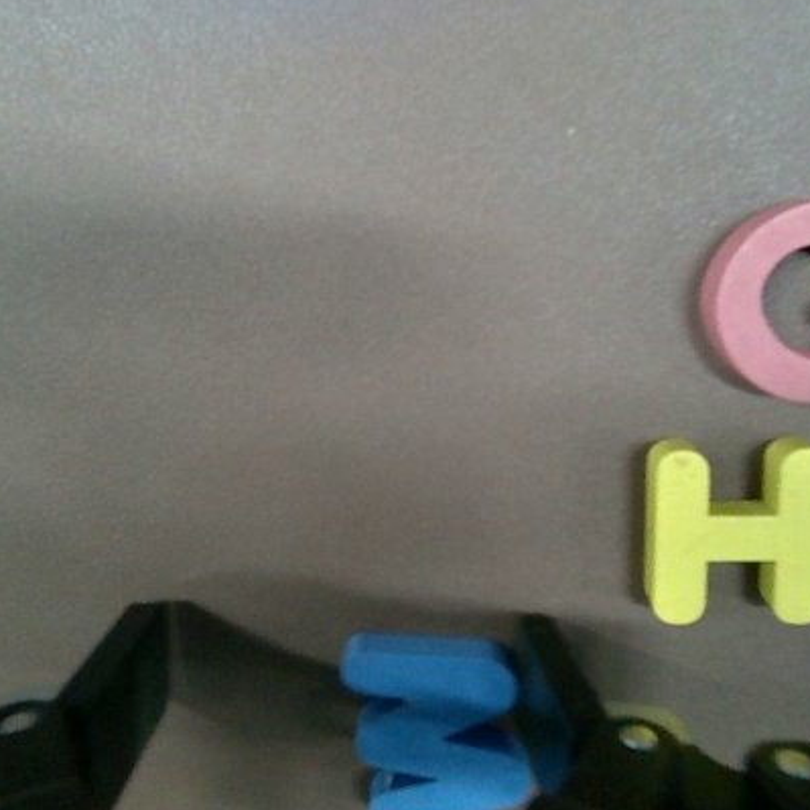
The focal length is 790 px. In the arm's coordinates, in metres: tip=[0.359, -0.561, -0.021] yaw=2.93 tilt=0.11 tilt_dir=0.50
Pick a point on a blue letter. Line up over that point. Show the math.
Blue letter: at (435, 733)
Spot straight below the gripper: (340, 663)
Offset right in the picture ≈ 0.020 m
Offset up in the picture ≈ 0.001 m
Picture right, in the arm's axes = (cos(yaw), sin(yaw)) = (cos(2.93), sin(2.93)) = (-0.978, 0.210)
Picture up, in the arm's axes = (-sin(yaw), cos(yaw)) = (-0.210, -0.978)
Move = offset right * picture right + offset up * picture up = 0.020 * (-0.978, 0.210) + 0.001 * (-0.210, -0.978) = (-0.020, 0.003) m
New position = tip + move = (0.359, -0.561) + (-0.020, 0.003) = (0.339, -0.558) m
Distance to move = sqrt((-0.020)^2 + 0.003^2) = 0.02022 m
Lined up before moving (within 0.02 m)? 0.02022 >= 0.02, so no
